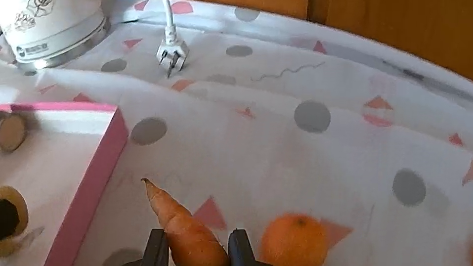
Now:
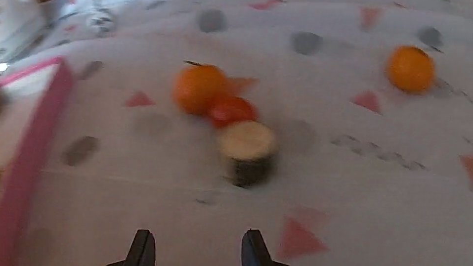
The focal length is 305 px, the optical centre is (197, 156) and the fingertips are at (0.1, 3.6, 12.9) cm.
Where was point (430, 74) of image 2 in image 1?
out of view
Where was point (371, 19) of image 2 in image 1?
out of view
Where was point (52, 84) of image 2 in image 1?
[100, 143]
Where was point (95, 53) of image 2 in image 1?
[159, 107]
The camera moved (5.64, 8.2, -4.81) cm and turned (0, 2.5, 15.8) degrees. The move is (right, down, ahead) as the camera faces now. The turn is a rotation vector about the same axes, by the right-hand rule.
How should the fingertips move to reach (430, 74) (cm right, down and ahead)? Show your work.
Match in image 1: out of view, so can't triangulate
Depth: about 17.6 cm
Right of the camera: about 17.9 cm
Down from the camera: about -6.3 cm
From the fingertips = (right, down, depth) - fingertips = (17.9, -6.3, 17.6) - (0.1, 3.6, 12.9) = (17.8, -9.9, 4.7) cm
Is that point where the fingertips would close? no
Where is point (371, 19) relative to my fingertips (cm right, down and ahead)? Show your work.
Match in image 1: out of view, so can't triangulate
Depth: about 23.7 cm
Right of the camera: about 16.8 cm
Down from the camera: about -13.2 cm
From the fingertips = (right, down, depth) - fingertips = (16.8, -13.2, 23.7) - (0.1, 3.6, 12.9) = (16.7, -16.8, 10.8) cm
Is that point where the fingertips would close? no
